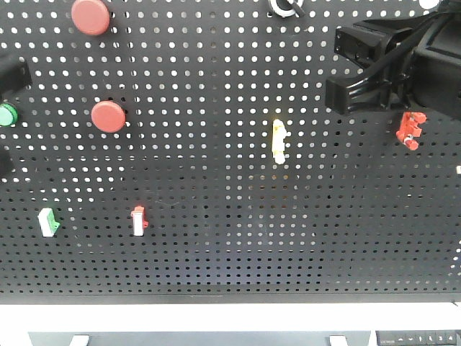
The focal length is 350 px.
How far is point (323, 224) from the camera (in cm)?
51.6
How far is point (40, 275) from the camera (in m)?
0.558
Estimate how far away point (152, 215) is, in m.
0.507
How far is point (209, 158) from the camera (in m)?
0.474
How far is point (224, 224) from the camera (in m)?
0.518
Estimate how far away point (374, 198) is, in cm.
50.3
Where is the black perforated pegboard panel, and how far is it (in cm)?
(164, 152), 46.4 cm
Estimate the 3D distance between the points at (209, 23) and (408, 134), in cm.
26.6
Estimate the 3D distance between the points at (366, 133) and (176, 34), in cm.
26.9
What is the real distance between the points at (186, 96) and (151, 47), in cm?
6.7
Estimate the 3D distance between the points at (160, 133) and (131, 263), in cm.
22.1
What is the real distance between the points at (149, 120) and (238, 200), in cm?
16.4
